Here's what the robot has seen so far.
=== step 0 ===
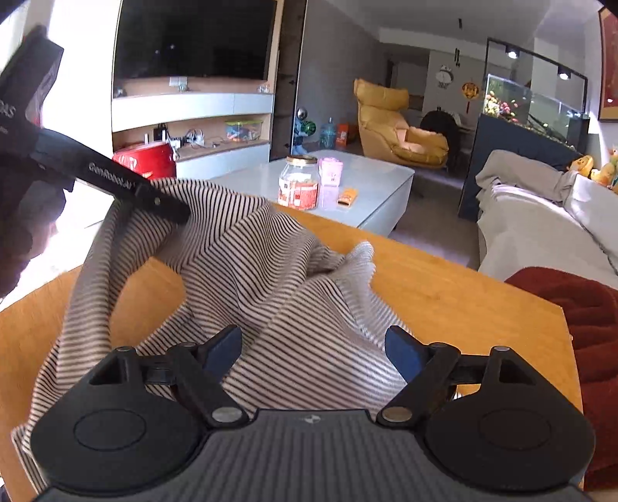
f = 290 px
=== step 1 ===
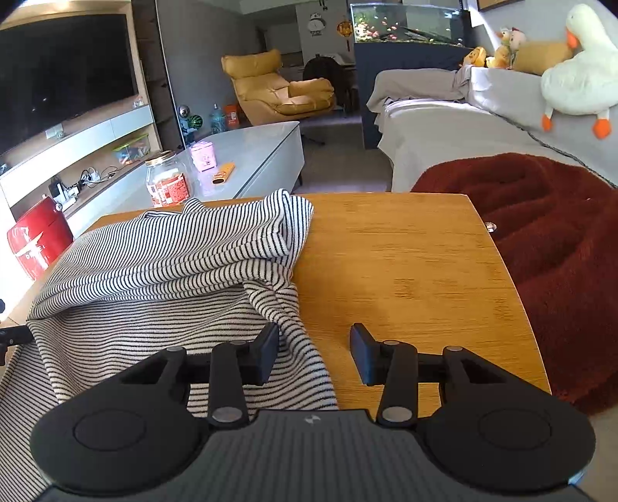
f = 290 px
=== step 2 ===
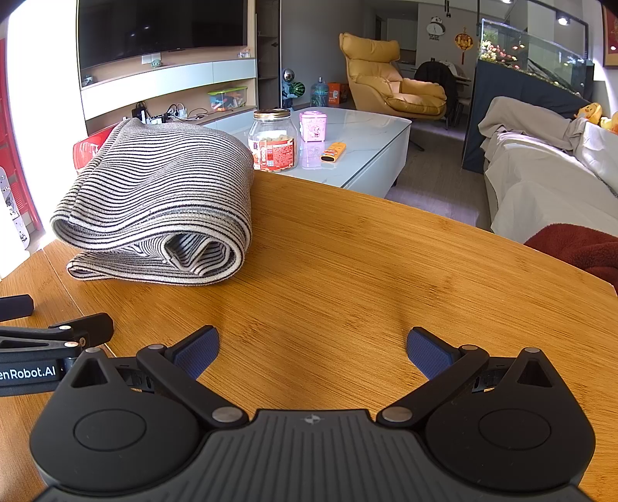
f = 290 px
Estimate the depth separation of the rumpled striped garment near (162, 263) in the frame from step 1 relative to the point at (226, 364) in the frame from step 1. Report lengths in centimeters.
About 12 centimeters.
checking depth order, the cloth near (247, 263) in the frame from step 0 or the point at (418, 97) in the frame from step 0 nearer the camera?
The cloth near (247, 263) in the frame from step 0.
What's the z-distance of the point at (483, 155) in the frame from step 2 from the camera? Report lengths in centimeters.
About 175 centimeters.
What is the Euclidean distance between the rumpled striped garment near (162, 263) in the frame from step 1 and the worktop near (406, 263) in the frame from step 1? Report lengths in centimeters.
About 19 centimeters.
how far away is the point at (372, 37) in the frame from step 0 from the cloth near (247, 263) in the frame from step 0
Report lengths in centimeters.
About 568 centimeters.
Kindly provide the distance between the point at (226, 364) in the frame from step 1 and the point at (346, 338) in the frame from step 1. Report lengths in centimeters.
About 11 centimeters.
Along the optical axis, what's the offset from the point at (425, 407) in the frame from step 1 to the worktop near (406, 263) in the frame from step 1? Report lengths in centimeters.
About 9 centimeters.
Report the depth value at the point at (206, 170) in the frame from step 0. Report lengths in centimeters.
About 220 centimeters.
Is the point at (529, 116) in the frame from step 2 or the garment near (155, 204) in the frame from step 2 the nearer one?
The garment near (155, 204) in the frame from step 2.
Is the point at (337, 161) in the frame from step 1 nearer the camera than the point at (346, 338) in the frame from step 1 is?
No.
